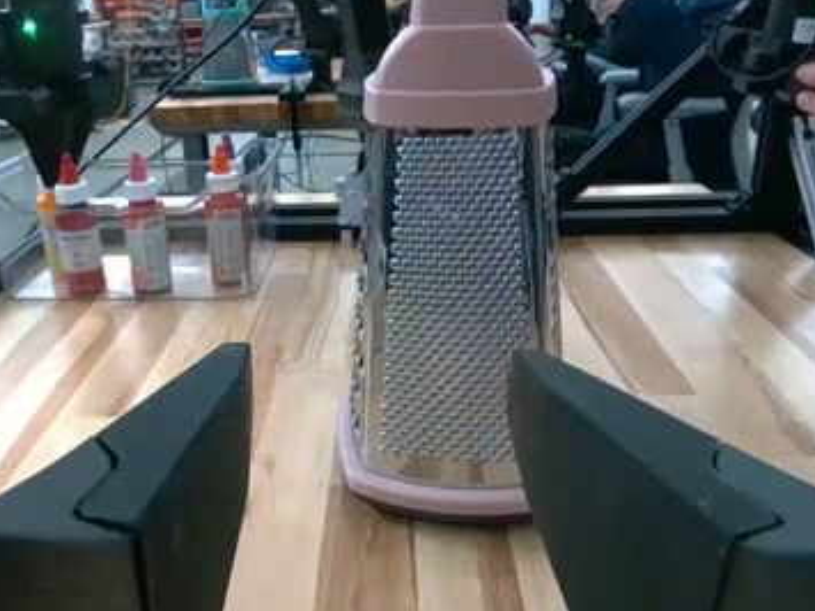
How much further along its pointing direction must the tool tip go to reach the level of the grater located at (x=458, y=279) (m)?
0.207 metres.

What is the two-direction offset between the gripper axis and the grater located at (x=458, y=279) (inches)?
2.0 inches right; 2.4 inches down.

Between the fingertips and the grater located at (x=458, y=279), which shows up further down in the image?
The fingertips.

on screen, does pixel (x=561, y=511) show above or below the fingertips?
Below.

